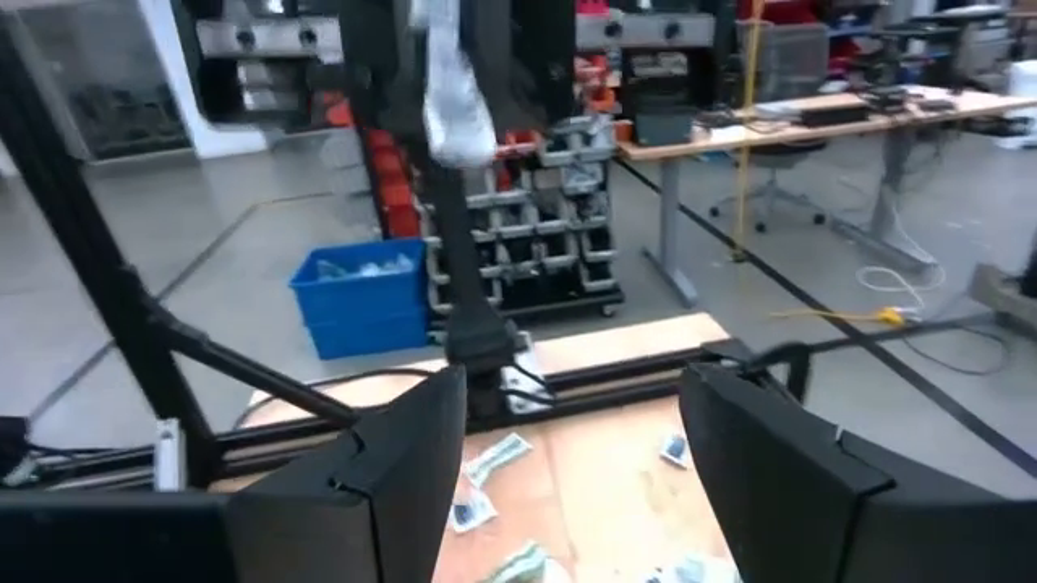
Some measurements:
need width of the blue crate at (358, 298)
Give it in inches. 22.1 in
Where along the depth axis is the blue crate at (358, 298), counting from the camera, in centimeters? 231.4 cm
